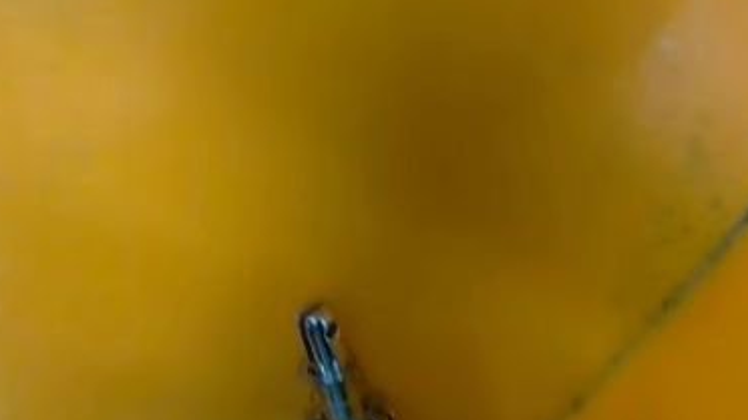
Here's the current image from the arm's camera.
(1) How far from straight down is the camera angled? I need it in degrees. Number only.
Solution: 28
